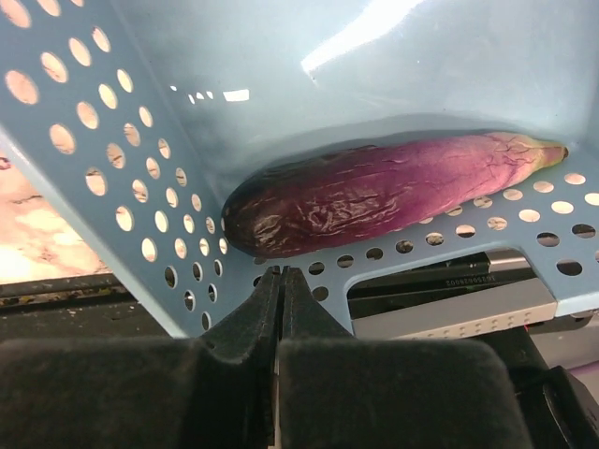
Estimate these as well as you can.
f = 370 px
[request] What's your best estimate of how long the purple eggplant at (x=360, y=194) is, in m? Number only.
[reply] 0.17
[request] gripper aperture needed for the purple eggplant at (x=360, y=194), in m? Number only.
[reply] 0.04
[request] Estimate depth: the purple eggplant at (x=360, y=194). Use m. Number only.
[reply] 0.16
